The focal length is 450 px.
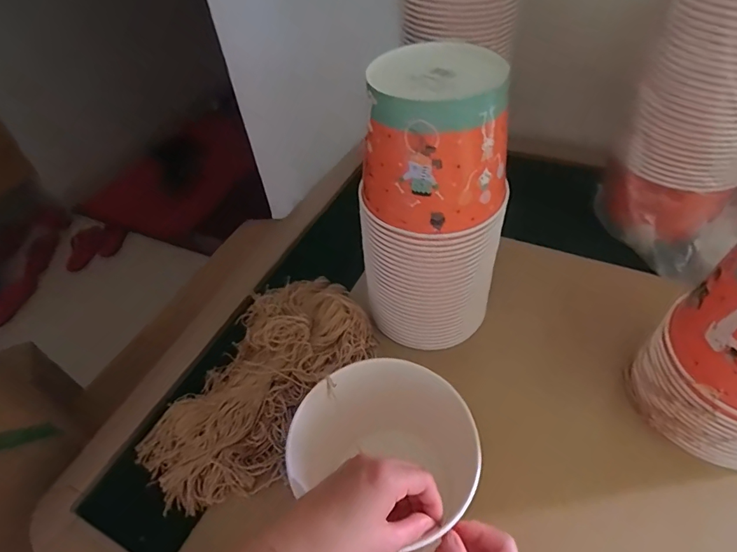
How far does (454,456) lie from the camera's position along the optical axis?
435 millimetres

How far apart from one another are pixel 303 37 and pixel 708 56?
101.1 centimetres

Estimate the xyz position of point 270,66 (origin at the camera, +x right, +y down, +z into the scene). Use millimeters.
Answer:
(-266, -567, 1219)

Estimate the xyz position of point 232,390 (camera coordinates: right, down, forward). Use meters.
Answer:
(-0.160, 0.135, 0.531)

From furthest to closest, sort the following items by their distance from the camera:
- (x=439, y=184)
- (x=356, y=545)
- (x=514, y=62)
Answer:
(x=514, y=62), (x=439, y=184), (x=356, y=545)

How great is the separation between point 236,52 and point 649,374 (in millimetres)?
1132

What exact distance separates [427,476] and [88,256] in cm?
224.9

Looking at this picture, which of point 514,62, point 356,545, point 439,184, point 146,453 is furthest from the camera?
point 514,62

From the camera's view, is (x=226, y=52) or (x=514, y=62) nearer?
(x=514, y=62)

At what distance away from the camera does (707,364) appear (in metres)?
0.42

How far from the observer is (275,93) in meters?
1.27

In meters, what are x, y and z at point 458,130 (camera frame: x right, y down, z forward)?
(0.077, -0.125, 0.386)

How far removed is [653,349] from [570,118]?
457 millimetres

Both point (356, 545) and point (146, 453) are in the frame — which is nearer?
point (356, 545)

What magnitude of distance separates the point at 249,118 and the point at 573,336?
1.00 m

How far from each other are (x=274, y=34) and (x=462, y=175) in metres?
0.99

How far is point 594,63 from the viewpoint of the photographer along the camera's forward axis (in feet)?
2.41

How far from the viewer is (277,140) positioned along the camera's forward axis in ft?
4.42

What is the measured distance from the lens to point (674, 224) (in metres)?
0.63

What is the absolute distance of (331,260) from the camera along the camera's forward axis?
1.21 meters

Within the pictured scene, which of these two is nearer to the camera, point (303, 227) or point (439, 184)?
point (439, 184)

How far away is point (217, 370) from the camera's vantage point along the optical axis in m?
0.60

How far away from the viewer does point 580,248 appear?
80.1 cm
